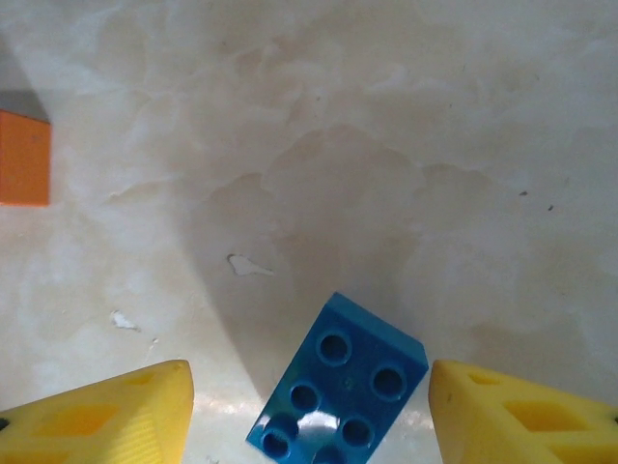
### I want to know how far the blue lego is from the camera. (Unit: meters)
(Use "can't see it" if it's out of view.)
0.101 m

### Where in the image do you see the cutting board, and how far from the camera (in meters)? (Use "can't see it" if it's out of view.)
can't see it

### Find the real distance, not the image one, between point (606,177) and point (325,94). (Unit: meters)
0.084 m

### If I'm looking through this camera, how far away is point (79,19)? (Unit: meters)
0.137 m

